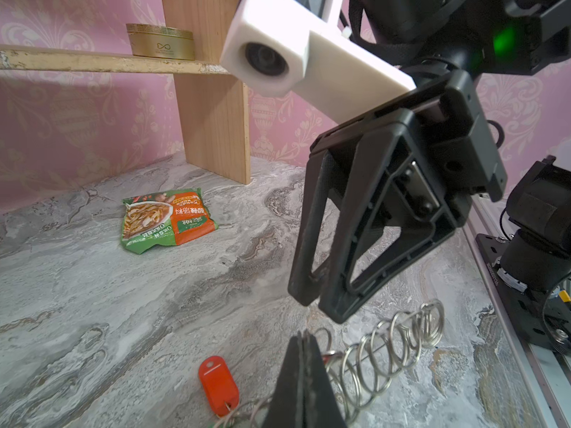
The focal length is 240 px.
Input: Suppose a person claims the green-orange packet @ (167, 217) is farther from the lens than the red-tagged key @ (217, 381). Is that person wrong or right? Format: JSON
Output: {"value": "right"}
Input: Which wording, farther from or closer to, turns 'the red-tagged key @ (217, 381) is ___ the lens than the green-orange packet @ (167, 217)' into an incorrect statement? Format: JSON
Output: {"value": "farther from"}
Input: Someone sees this photo directly on a screen. Which half, right or left, should they look at to find the green-orange packet @ (167, 217)? Format: JSON
Output: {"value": "left"}
